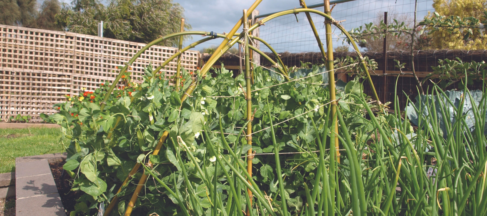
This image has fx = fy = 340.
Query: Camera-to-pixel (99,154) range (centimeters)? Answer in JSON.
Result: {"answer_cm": 256}
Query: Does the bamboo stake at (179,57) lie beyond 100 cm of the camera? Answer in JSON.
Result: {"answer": true}
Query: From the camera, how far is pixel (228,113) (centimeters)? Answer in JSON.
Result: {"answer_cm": 268}
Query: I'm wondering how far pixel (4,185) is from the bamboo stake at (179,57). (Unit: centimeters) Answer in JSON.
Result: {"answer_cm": 283}
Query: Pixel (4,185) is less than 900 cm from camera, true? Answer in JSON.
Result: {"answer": true}
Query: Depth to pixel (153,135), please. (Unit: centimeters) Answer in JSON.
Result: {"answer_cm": 242}
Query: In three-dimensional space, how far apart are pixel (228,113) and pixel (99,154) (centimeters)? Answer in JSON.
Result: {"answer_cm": 101}
